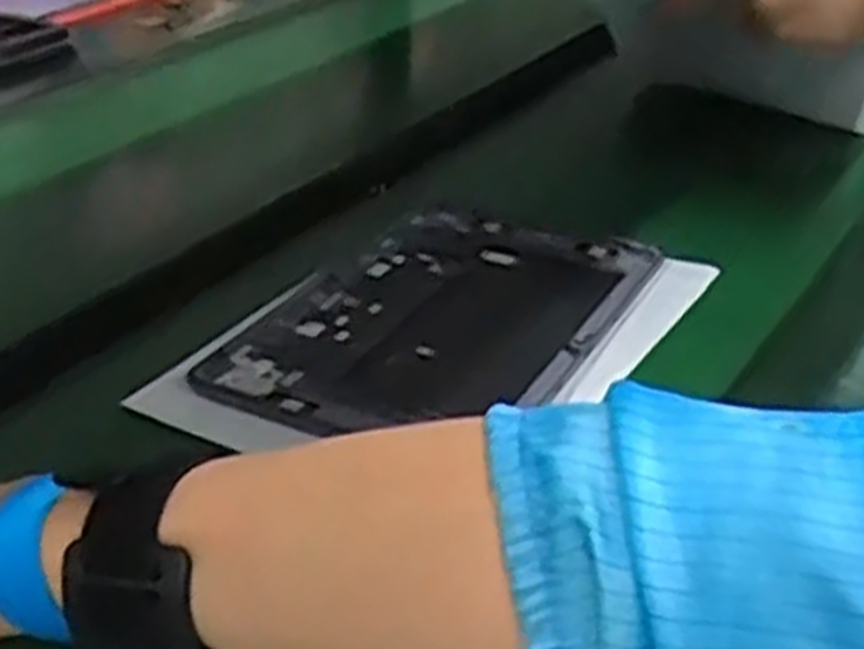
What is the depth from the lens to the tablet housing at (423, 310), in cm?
66.0
